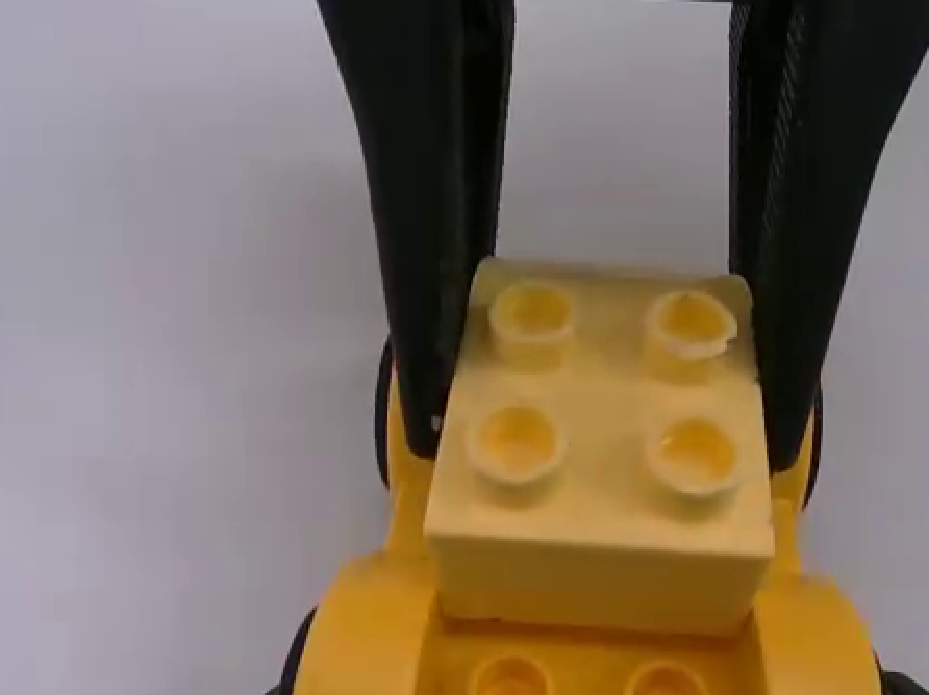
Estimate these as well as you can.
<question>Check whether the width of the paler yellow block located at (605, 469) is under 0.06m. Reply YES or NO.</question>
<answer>YES</answer>
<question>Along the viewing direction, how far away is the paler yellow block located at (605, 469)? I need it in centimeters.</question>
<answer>8.0cm</answer>
